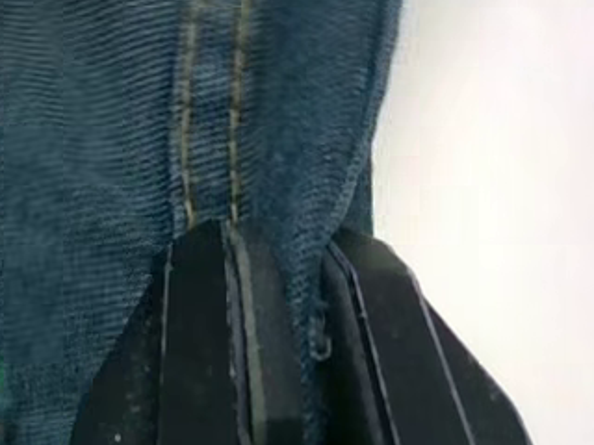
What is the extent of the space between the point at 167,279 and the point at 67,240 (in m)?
0.028

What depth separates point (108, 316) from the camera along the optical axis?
0.300 feet

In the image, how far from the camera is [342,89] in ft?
0.316

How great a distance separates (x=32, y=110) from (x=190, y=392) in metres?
0.054

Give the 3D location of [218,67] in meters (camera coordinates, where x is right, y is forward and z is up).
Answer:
(-0.011, 0.102, 0.022)

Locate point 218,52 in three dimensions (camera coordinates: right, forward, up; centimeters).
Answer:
(-1.1, 10.2, 2.4)

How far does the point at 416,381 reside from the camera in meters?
0.065

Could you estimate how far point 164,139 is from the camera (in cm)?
9.9

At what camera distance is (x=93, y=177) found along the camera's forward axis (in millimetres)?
97

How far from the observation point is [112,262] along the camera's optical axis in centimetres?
9.3

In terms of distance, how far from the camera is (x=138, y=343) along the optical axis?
0.069 metres

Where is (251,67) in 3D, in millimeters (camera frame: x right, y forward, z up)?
(-7, 102, 22)

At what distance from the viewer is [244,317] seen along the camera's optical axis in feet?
0.226

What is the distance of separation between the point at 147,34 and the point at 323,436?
0.202 feet

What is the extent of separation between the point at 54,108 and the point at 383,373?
61mm

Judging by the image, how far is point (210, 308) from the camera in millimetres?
69
